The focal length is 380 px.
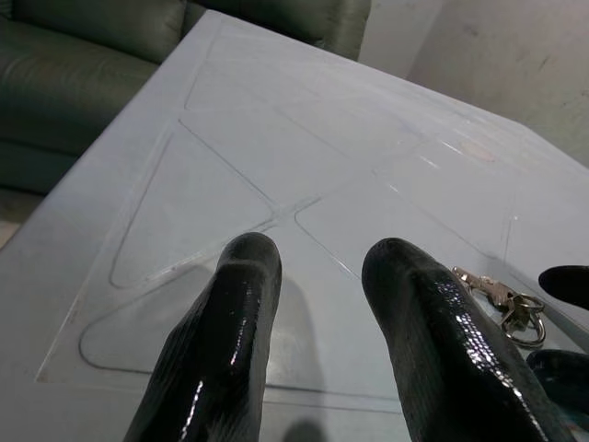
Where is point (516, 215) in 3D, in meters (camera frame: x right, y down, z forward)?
(0.196, -0.007, 0.334)

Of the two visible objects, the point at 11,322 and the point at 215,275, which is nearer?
the point at 215,275

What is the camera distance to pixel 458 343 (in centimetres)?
6.2

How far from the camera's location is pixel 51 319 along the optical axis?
10.5 centimetres

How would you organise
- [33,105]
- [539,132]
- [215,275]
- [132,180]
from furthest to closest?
[539,132]
[33,105]
[132,180]
[215,275]

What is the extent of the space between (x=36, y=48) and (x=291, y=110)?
98.9 centimetres

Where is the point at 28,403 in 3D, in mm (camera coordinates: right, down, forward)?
(-62, 41, 86)

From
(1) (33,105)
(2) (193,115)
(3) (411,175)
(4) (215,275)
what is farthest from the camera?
(1) (33,105)

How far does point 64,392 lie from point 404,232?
18.8 centimetres

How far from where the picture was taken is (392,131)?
0.42 meters

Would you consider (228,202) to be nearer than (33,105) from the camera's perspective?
Yes

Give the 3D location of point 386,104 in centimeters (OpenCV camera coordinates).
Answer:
(12.6, -16.9, 53.0)

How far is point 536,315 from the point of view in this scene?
0.20 meters

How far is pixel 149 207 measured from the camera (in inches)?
6.41

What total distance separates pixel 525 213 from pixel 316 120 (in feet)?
0.71

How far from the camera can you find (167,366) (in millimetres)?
61

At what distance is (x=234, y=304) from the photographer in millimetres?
68

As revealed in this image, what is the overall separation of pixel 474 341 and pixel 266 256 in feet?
0.16

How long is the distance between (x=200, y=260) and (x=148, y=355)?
0.155ft

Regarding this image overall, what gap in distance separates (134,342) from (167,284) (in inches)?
1.02

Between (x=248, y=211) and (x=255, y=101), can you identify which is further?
(x=255, y=101)

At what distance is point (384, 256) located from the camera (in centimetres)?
9.3

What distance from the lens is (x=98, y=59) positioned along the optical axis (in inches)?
41.61
